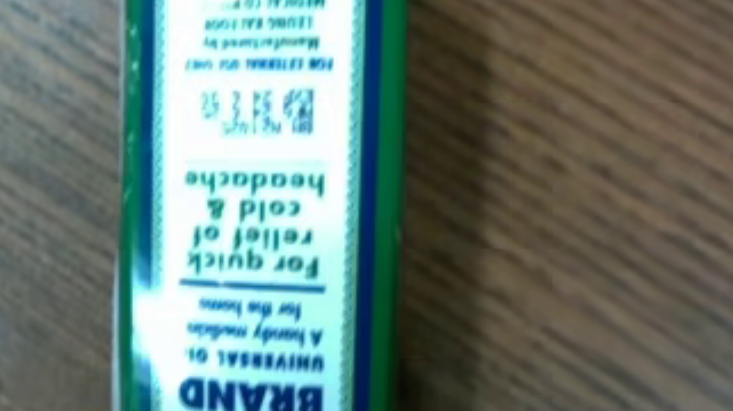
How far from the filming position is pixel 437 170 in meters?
0.107

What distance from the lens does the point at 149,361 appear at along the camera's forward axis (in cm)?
7.8

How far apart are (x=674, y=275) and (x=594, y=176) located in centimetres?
1.7

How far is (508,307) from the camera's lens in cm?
10.8

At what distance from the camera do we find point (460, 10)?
10.7 centimetres

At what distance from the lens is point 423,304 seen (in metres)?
0.108

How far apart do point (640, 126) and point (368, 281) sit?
0.050 m

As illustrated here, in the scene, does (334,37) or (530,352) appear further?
(530,352)

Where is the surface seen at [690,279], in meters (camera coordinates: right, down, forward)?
(0.043, 0.010, 0.108)

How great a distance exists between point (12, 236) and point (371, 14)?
0.220ft

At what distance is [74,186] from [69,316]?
20 mm

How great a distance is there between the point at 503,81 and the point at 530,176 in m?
0.014

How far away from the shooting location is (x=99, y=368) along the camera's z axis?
0.356 ft

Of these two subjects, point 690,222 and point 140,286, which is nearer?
point 140,286

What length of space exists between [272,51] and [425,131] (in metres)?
0.035

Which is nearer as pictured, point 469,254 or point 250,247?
point 250,247

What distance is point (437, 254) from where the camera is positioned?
0.354 ft

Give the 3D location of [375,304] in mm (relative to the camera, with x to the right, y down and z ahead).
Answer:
(1, 10, 78)

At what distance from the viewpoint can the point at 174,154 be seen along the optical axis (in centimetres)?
7.8

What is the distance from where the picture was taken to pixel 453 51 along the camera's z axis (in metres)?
0.107

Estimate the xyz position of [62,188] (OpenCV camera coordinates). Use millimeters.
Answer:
(-46, -3, 107)
